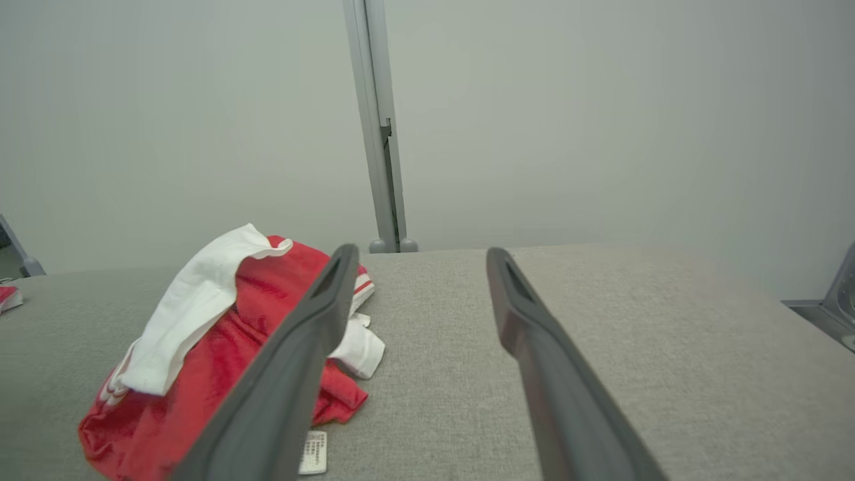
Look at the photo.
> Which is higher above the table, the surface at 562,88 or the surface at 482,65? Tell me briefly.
It's the surface at 482,65.
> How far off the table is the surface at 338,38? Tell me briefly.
Its height is 11.1 in.
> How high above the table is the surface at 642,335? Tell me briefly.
It's 0.0 in up.
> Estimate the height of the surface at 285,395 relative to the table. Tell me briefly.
It's 5.7 in up.
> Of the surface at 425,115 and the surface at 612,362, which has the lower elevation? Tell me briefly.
It's the surface at 612,362.
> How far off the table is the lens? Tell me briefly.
It's 7.7 in up.
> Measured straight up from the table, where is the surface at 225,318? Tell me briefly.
Its height is 2.9 in.
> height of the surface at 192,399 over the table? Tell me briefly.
Its height is 2.1 in.
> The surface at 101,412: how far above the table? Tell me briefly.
It's 1.4 in up.
